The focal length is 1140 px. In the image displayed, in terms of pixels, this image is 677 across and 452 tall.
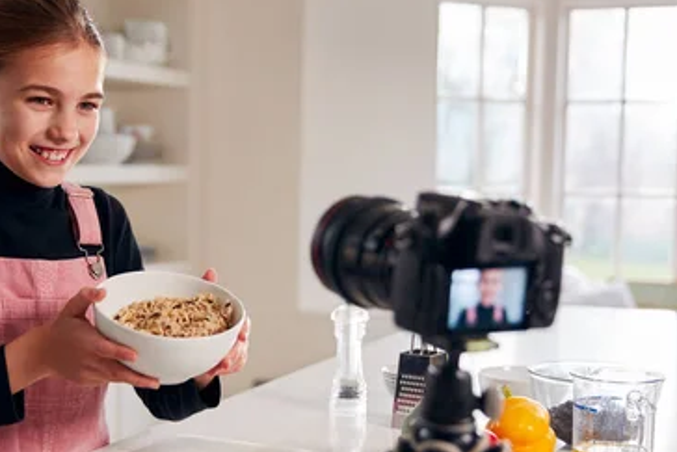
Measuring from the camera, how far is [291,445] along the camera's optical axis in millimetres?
1456

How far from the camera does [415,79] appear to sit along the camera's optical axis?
4975 millimetres

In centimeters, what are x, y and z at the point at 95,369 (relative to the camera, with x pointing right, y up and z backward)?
(-26, -15, -119)

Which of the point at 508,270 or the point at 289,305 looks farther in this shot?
the point at 289,305

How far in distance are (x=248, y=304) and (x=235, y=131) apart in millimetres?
751

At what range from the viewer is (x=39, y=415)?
145 cm

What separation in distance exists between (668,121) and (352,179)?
1.66m

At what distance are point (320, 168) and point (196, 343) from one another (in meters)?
3.71

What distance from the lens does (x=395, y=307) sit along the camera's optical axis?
82 cm

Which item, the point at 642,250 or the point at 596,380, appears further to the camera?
the point at 642,250

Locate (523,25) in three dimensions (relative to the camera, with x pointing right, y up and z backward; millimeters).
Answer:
(903, 981, -5652)

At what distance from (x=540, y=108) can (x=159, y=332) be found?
15.4 ft

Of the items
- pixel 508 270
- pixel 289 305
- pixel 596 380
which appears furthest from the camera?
pixel 289 305

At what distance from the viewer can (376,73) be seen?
4934mm

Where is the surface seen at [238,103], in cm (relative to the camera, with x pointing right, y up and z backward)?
(-43, 53, -492)

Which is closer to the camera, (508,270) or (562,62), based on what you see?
(508,270)

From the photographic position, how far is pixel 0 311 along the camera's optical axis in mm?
1438

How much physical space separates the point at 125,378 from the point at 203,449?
22 centimetres

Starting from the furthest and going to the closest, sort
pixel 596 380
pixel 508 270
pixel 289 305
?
pixel 289 305 > pixel 596 380 > pixel 508 270

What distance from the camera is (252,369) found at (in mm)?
4977

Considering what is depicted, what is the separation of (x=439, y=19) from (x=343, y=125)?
2.22ft

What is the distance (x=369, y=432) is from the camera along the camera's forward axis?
1.55 metres

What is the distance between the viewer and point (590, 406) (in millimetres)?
1380
